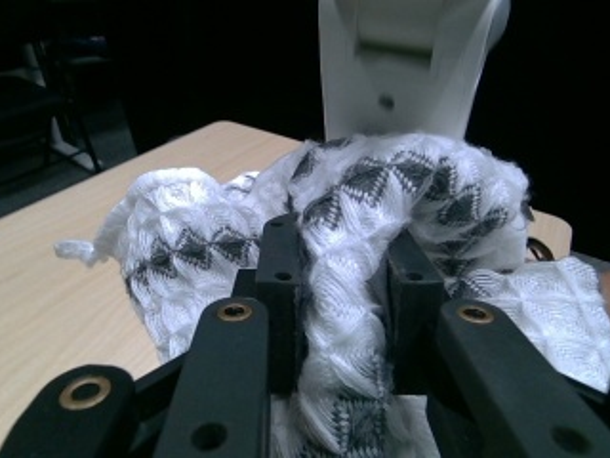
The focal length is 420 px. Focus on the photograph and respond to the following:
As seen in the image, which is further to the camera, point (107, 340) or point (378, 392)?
point (107, 340)

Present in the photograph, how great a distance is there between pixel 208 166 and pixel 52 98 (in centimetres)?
110.0

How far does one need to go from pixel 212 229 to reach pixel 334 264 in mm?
51

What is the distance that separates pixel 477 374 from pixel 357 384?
24 mm

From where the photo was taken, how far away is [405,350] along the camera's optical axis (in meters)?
0.08

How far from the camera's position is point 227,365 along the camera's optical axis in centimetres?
6.0

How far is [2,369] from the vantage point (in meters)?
0.33

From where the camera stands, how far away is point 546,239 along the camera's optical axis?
1.708 feet

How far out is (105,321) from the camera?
37.5cm

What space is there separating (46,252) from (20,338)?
0.12 metres

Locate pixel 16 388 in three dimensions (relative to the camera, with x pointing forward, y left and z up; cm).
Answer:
(31.6, 22.5, -12.4)

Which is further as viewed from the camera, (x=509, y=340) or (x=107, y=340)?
(x=107, y=340)

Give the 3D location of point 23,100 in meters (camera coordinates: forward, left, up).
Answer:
(1.365, 0.946, 0.433)

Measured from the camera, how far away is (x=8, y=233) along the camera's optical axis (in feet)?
1.54

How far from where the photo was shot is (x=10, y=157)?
1.80m

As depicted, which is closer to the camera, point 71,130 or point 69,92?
point 69,92

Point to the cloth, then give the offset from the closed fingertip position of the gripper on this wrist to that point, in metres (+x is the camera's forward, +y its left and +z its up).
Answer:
[370,191], offset (-0.023, -0.007, 0.016)

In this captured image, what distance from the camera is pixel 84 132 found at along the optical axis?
151.7cm
